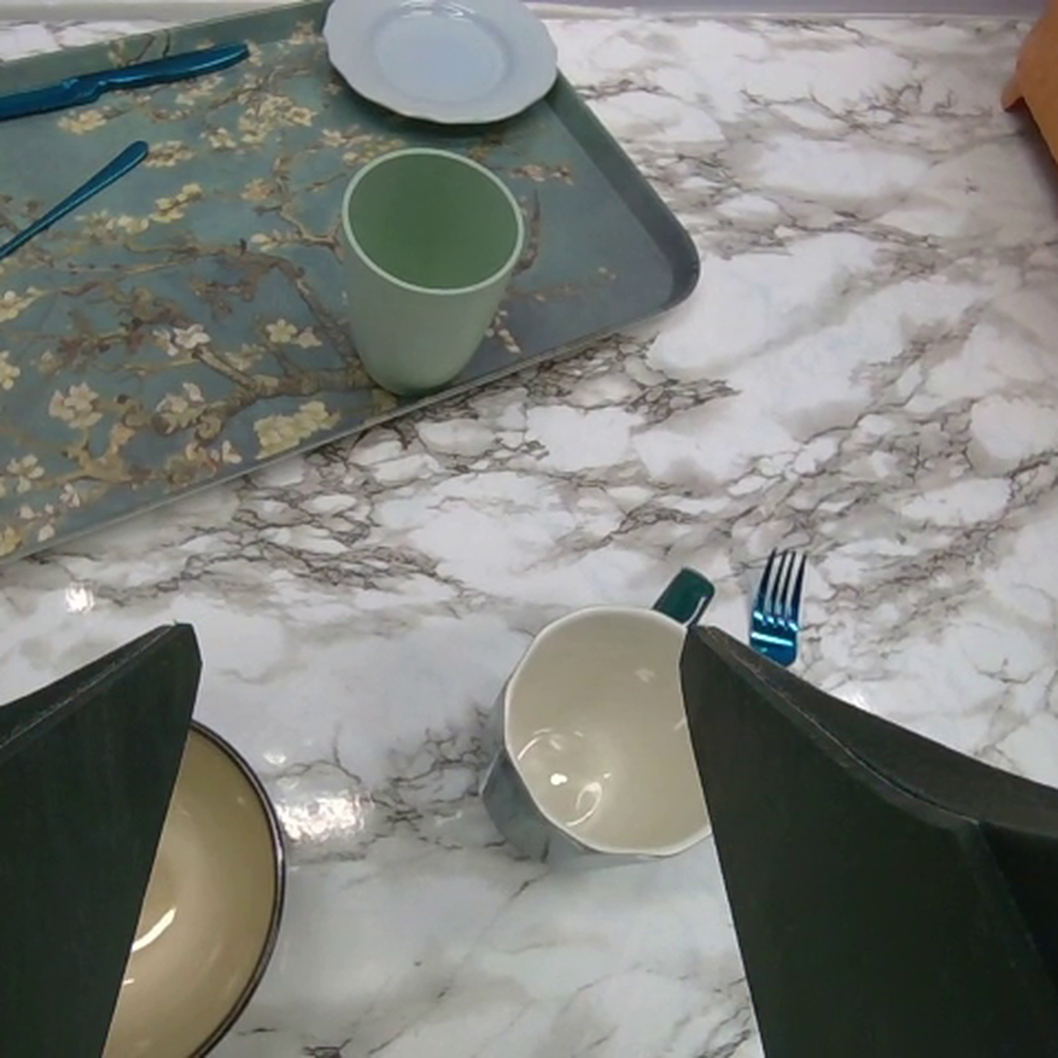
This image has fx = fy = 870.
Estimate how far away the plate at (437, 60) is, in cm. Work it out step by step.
Physical size: about 14.3 cm
Edges: (333, 61), (556, 61)
Size in pixels = 556 - 333 = 223 px
Depth = focal length * physical size / size in pixels = 870 * 14.3 / 223 = 55.8 cm
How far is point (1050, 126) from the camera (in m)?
0.584
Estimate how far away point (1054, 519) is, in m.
0.483
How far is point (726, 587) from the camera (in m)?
0.437
